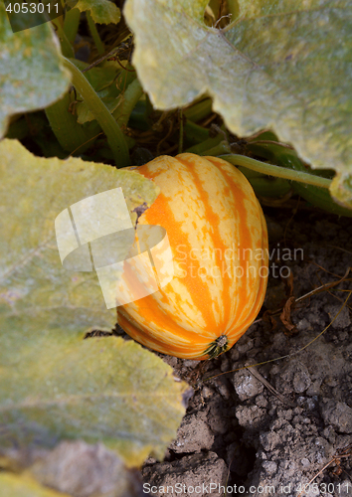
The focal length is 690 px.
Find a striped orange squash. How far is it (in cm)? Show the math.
Pixel: (203, 258)
Edge pixels: (193, 358), (213, 157)
Size in the image = √((213 - 193)² + (358 - 157)²) = 202 px
Real size ≈ 13.0 cm
Distance = focal length · real size / size in the image = 690 · 13.0 / 202 = 44.4 cm
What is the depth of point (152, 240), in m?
0.428
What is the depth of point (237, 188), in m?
0.460
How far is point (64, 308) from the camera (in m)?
0.373
